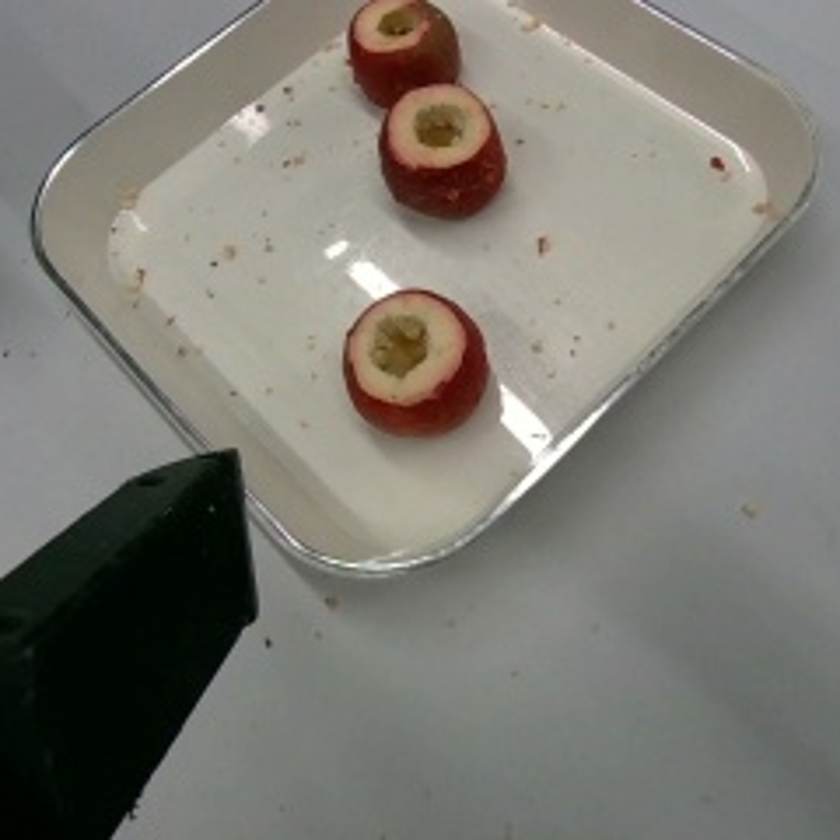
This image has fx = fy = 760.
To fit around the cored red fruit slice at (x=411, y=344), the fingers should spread 2.9cm.
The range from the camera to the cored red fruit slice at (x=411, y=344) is 16.0cm.
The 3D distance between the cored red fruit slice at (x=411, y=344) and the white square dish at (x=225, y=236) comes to 7.2cm.
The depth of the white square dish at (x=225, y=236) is 19.6cm.
